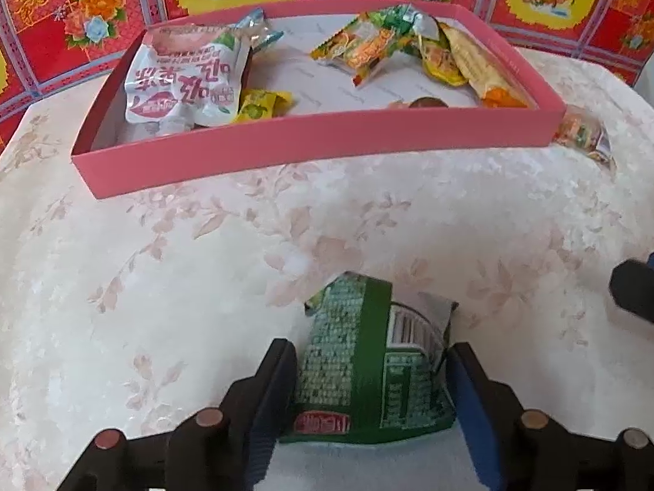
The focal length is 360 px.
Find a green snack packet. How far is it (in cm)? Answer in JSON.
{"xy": [372, 360], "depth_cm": 10.0}
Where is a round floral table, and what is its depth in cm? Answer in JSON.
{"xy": [148, 266], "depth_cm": 13.8}
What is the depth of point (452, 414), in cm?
10.3
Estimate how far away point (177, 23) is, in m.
0.218
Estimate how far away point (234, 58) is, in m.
0.170
